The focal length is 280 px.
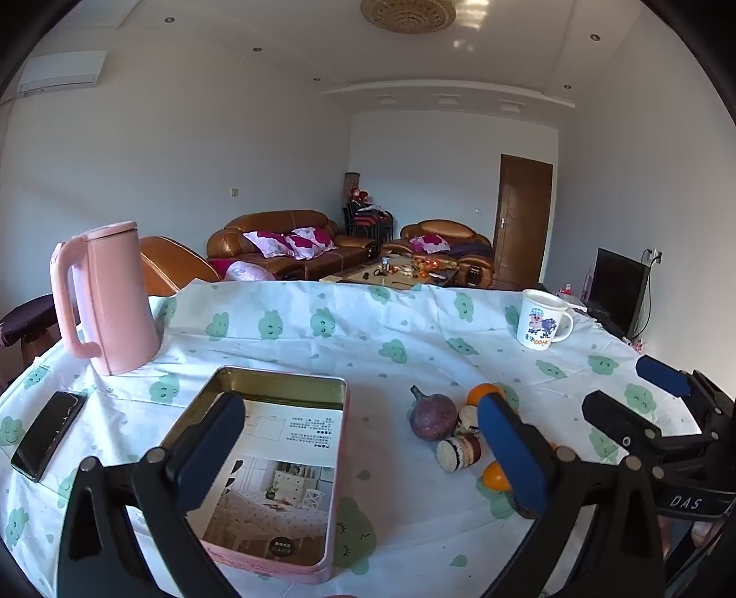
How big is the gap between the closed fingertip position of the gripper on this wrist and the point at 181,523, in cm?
9.9

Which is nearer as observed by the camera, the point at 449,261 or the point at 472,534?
the point at 472,534

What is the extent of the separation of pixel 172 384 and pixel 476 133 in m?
4.892

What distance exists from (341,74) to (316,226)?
2262 mm

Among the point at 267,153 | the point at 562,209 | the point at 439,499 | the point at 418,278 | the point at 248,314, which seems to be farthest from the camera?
the point at 562,209

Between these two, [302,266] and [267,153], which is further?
[267,153]

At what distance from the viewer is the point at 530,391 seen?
1.124 feet

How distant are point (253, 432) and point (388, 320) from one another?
1.057ft

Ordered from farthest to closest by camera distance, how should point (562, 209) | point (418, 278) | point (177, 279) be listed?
point (562, 209) > point (418, 278) > point (177, 279)

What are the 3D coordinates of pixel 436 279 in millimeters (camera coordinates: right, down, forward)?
(595, -277, 2136)

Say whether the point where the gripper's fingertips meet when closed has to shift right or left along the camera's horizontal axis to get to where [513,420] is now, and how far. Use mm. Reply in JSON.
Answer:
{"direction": "right", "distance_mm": 54}

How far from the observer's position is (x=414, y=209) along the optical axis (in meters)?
4.346

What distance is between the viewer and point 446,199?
410.1 centimetres

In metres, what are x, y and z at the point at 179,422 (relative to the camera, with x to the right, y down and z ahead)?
(-0.161, 0.096, 0.200)

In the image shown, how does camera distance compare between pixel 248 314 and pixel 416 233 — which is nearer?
pixel 248 314

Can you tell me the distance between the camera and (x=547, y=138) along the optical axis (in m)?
3.069

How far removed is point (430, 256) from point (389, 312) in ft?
8.917

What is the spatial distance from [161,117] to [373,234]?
333.9 cm

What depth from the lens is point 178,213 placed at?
2086 millimetres

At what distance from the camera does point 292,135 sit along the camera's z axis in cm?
314.2

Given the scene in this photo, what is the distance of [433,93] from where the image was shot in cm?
300.8

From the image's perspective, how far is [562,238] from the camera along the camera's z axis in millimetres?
3117

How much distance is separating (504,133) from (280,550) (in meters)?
5.017

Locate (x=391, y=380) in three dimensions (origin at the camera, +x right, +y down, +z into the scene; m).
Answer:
(0.042, 0.088, 0.371)

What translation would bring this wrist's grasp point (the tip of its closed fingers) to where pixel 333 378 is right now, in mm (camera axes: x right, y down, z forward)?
(-28, 32, 158)

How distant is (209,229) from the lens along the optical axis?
2.477m

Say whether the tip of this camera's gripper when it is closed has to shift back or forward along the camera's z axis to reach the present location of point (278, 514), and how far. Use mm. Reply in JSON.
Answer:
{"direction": "forward", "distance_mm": 46}
